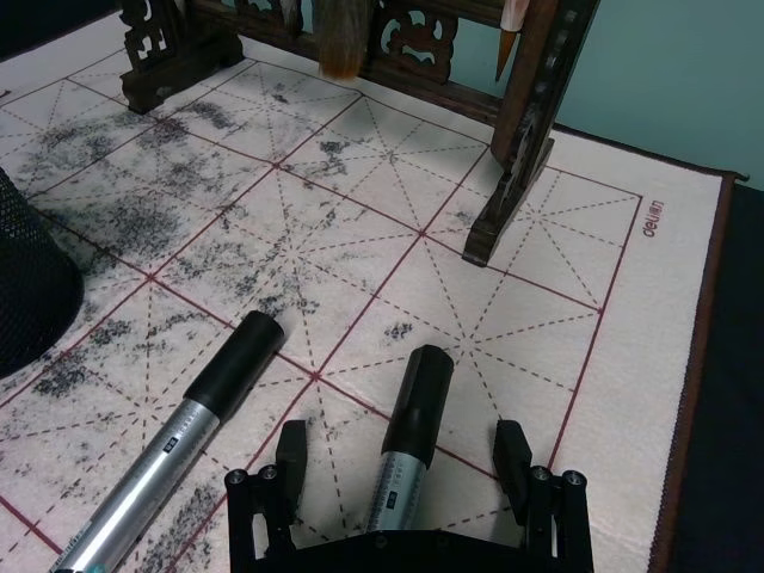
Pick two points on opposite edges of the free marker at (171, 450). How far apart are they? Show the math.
Physical span ≈ 1.7 cm
Edges: (153, 437), (191, 465)
Apparent span = √((191 - 153)² + (465 - 437)²) = 47 px
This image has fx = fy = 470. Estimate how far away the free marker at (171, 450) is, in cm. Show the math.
Distance = focal length · physical span / apparent span = 470 · 1.7 / 47 = 17.0 cm
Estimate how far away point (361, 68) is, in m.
0.252
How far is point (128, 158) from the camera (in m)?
0.287
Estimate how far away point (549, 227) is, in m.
0.264
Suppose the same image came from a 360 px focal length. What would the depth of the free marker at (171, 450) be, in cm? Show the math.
Distance = focal length · physical span / apparent span = 360 · 1.7 / 47 = 13.0 cm
